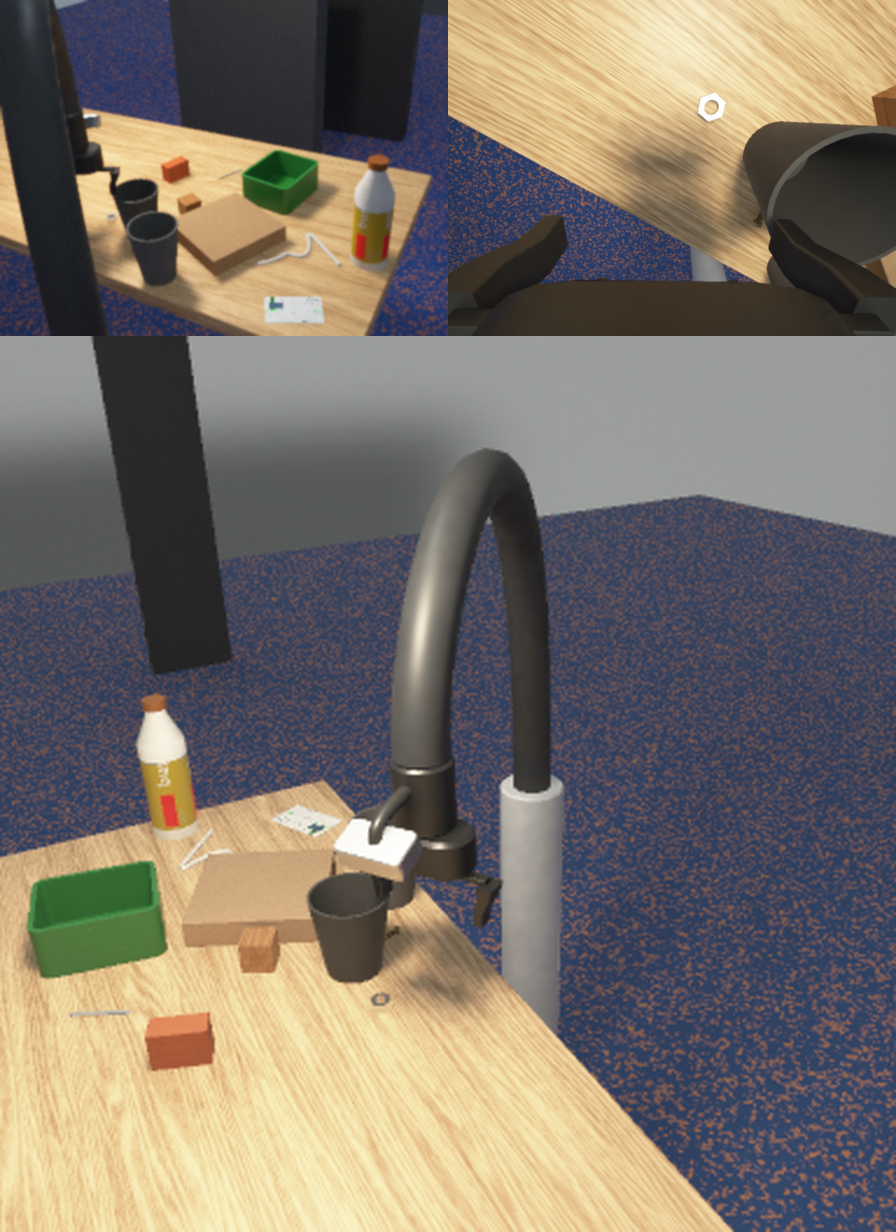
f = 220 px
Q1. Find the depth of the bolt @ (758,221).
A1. 21.6cm

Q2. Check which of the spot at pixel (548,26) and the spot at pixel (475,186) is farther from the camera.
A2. The spot at pixel (475,186)

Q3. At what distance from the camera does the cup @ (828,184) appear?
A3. 17.0cm

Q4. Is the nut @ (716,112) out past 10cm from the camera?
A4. Yes

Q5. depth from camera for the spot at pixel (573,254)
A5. 103.0cm

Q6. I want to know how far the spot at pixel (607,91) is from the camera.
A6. 18.0cm

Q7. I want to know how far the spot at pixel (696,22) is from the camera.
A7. 16.1cm

